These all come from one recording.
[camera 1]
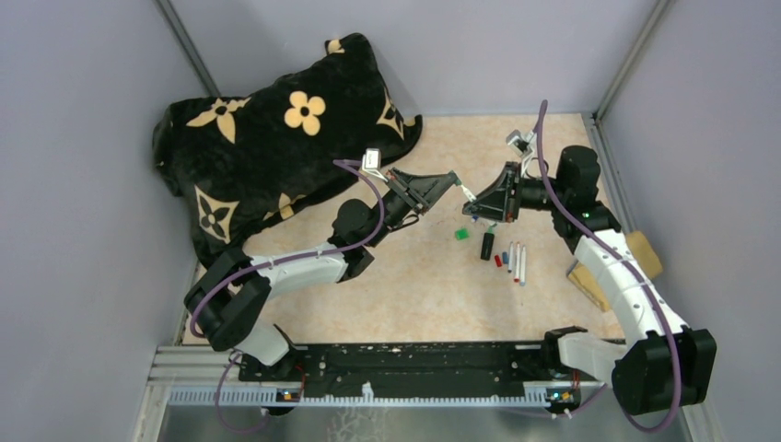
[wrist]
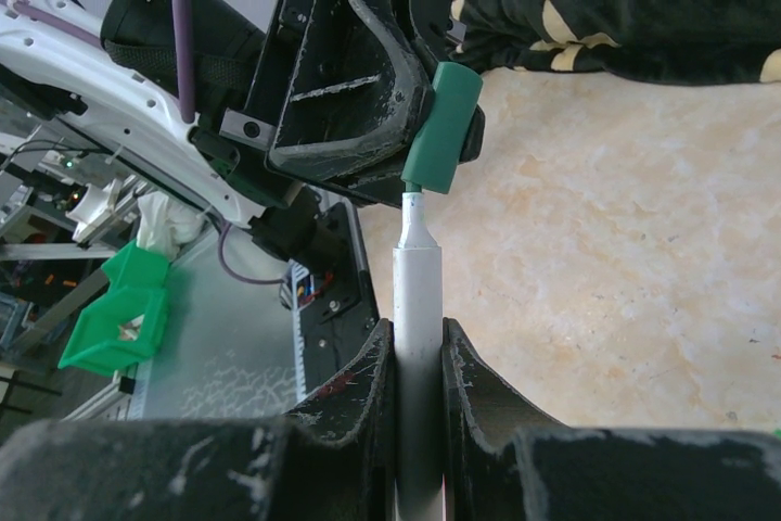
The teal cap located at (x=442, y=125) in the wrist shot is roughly 10 mm across.
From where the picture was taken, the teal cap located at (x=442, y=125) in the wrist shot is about 115 mm away.
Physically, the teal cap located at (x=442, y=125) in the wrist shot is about 31 mm in length.
